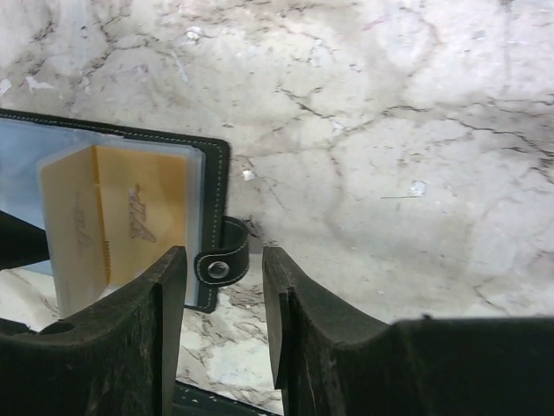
Must the end effector translate rightward to align with the tan-orange card at (164, 183)? (yes/no)
No
How far must the end effector move forward until its tips are level with the tan-orange card at (164, 183)? Use a full sentence.
The remaining forward travel before the fingers are even with the tan-orange card at (164, 183) is 57 millimeters.
Forward gap along the tool axis between gripper tips and the card holder at (217, 174)? Use a full sentence.
In the pointing direction, the distance still to close between the jaws and the card holder at (217, 174) is 58 millimeters.
